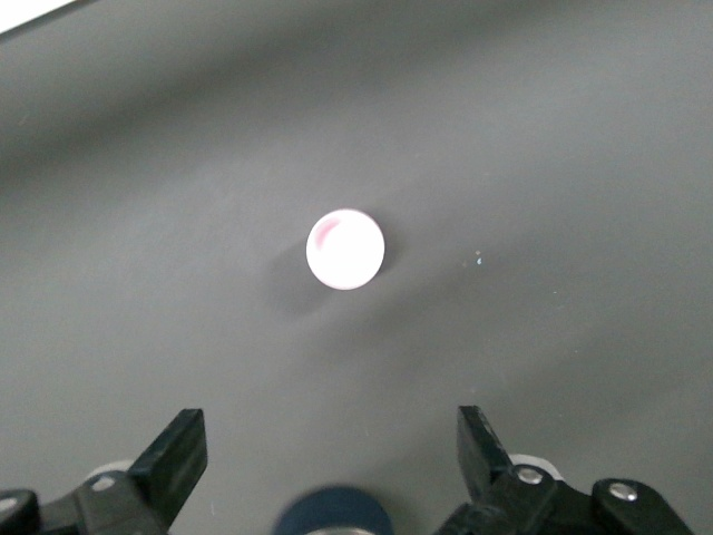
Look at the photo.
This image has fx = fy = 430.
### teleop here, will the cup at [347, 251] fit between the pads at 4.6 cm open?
No

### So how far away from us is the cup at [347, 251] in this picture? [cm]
44.8

